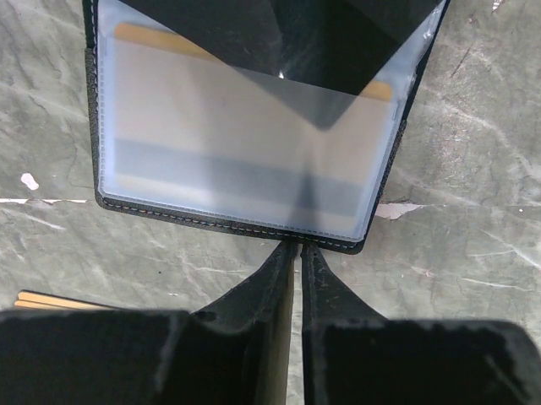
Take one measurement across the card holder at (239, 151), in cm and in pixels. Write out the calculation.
True size ≈ 10.5 cm
Edge pixels: (90, 125), (404, 128)
Size in the image = √((404 - 90)² + (128 - 125)²) = 314 px
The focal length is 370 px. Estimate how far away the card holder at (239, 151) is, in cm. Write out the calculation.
Depth = focal length · true size / size in the image = 370 · 10.5 / 314 = 12.4 cm
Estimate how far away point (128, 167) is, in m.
0.12
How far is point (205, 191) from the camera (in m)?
0.13
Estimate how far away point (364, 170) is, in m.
0.13
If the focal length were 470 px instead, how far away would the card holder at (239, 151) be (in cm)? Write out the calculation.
Depth = focal length · true size / size in the image = 470 · 10.5 / 314 = 15.7 cm
